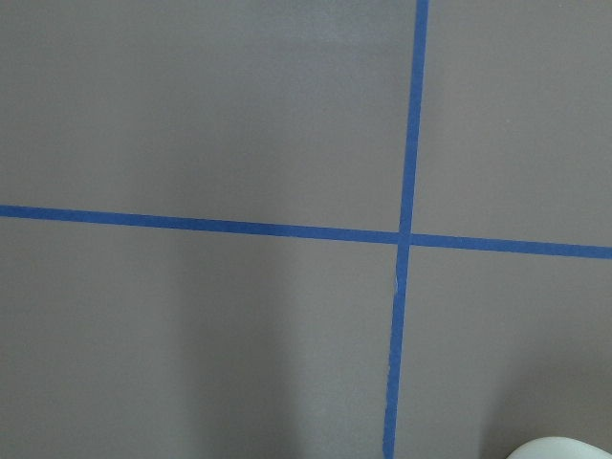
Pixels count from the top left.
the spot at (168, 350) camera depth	14.9 inches.
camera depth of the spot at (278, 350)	14.8 inches.
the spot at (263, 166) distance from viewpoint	14.7 inches.
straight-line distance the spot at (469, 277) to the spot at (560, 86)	6.9 inches.
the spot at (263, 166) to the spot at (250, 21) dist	4.8 inches.
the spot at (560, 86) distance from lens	14.3 inches.
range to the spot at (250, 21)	14.6 inches.
